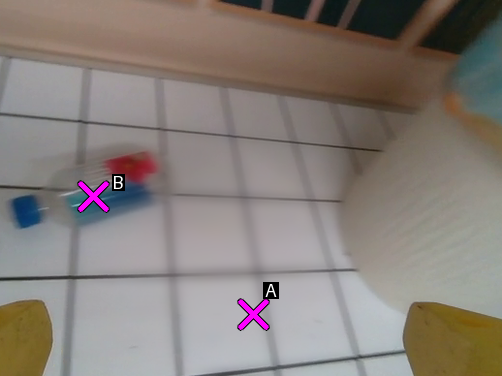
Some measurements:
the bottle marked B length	179 millimeters
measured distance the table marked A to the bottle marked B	215 millimeters
